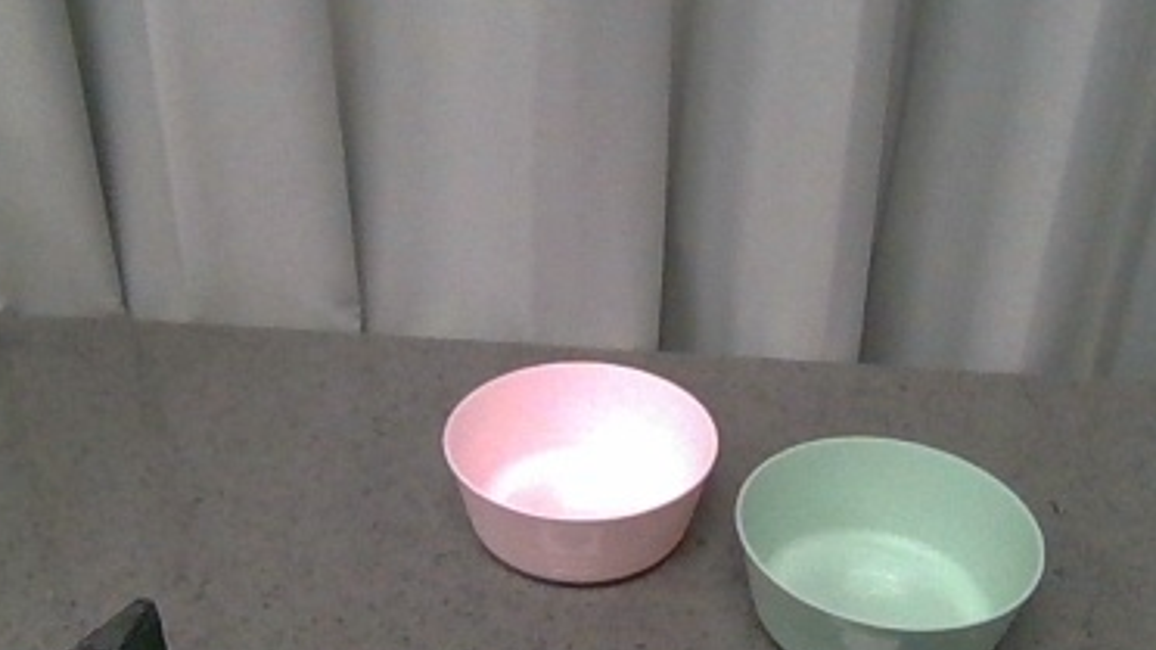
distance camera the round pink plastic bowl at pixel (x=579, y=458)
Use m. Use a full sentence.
Looking through the camera, the round pink plastic bowl at pixel (x=579, y=458) is about 0.594 meters away.
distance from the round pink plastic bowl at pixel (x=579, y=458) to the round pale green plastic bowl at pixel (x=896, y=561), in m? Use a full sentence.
In the real scene, the round pink plastic bowl at pixel (x=579, y=458) and the round pale green plastic bowl at pixel (x=896, y=561) are separated by 0.154 meters, point to point.
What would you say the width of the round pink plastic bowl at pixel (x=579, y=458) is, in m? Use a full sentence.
The round pink plastic bowl at pixel (x=579, y=458) has a width of 0.111 meters.
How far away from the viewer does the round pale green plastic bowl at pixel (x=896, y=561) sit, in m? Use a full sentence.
The range from the camera to the round pale green plastic bowl at pixel (x=896, y=561) is 0.528 meters.
